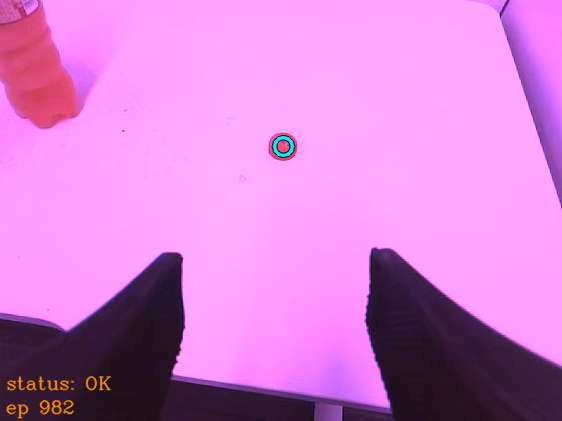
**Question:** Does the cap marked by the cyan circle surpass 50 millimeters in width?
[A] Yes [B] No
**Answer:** [B] No

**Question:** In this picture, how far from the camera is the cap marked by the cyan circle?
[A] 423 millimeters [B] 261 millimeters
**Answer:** [A] 423 millimeters

